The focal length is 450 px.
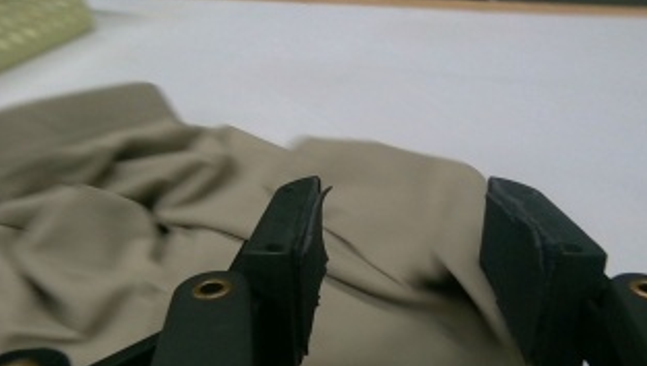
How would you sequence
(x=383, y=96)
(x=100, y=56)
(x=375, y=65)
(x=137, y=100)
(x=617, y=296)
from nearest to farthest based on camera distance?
(x=617, y=296) < (x=137, y=100) < (x=383, y=96) < (x=375, y=65) < (x=100, y=56)

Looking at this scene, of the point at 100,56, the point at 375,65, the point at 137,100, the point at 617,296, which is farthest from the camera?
the point at 100,56

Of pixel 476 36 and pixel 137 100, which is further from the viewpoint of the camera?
pixel 476 36

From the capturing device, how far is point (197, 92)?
0.372m

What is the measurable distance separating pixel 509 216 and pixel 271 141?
22.8 cm

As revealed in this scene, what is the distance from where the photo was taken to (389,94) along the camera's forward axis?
1.100ft

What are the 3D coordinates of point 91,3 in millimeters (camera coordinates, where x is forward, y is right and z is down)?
(618, -296, -232)

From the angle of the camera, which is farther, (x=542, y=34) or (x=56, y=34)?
(x=56, y=34)

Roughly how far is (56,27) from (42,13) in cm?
1.9

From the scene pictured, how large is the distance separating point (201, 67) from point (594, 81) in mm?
322

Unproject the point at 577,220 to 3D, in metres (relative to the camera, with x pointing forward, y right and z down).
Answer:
(0.210, 0.126, 0.018)

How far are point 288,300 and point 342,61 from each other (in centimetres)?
34.1

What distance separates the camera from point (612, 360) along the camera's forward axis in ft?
0.199

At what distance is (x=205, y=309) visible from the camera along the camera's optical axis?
6.6cm

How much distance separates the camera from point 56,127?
0.879 ft

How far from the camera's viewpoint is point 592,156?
0.249 m

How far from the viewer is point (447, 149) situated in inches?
10.60

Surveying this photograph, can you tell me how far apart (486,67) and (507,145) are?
11.4 centimetres

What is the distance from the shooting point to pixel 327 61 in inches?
15.54

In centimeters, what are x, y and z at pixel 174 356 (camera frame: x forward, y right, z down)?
(5.8, -1.9, 2.2)

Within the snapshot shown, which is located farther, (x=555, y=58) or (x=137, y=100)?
(x=555, y=58)

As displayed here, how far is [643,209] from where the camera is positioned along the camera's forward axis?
20.9 centimetres

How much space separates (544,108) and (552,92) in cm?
2.6
